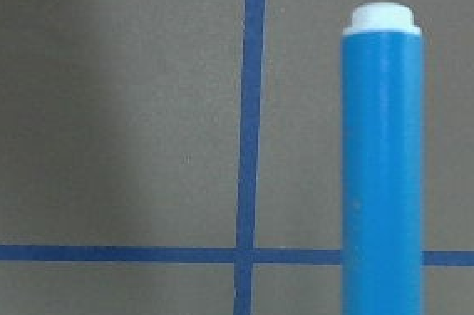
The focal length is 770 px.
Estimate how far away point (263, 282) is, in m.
0.450
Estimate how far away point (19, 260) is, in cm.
43.2
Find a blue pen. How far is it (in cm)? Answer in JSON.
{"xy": [382, 41], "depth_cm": 14.1}
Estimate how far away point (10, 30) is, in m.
0.382
